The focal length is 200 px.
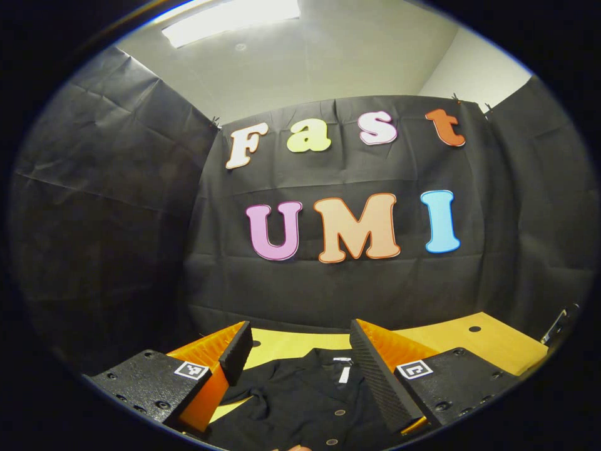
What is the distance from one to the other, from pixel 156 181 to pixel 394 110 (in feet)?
3.892

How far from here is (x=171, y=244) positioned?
2.719 feet

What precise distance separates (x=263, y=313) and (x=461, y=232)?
957mm

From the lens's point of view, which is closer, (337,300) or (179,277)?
(337,300)

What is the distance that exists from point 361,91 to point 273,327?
2.141 metres

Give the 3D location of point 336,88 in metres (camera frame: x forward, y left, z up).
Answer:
(1.418, -0.332, 1.462)

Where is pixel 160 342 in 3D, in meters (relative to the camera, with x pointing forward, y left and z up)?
(0.596, 0.669, -0.628)

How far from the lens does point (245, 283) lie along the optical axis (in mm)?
876

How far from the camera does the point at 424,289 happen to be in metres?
0.634

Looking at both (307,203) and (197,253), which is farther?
(197,253)

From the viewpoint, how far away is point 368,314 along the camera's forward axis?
692 mm

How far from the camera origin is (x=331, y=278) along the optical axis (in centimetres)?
76.0

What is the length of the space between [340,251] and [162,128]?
3.373 ft

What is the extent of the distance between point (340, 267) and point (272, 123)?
3.102ft

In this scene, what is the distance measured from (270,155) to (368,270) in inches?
30.53

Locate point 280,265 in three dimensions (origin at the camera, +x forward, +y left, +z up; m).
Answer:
(0.833, 0.088, -0.197)

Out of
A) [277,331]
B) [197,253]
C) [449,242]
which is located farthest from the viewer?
[197,253]

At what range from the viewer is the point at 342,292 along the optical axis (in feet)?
2.427

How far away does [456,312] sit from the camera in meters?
0.568

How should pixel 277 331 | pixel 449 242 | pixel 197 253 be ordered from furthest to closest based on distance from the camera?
pixel 197 253 > pixel 277 331 > pixel 449 242

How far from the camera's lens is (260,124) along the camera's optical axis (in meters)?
1.027

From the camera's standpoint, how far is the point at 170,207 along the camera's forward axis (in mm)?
815
